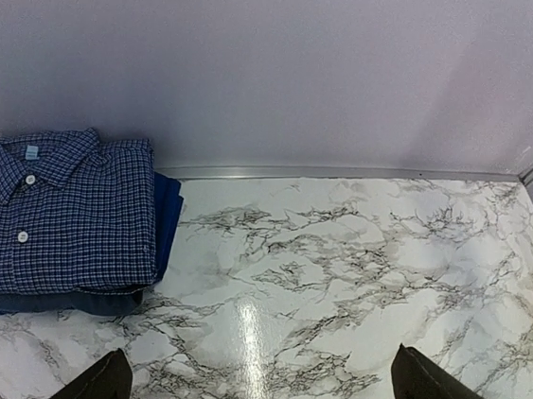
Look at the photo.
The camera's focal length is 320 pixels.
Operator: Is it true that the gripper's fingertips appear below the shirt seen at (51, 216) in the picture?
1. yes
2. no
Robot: 1
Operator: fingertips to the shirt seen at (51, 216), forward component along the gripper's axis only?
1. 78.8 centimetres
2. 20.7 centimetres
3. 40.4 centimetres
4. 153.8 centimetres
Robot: 2
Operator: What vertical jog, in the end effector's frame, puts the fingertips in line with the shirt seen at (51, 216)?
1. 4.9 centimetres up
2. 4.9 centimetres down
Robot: 2
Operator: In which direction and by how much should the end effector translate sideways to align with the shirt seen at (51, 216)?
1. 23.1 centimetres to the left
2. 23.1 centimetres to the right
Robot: 1
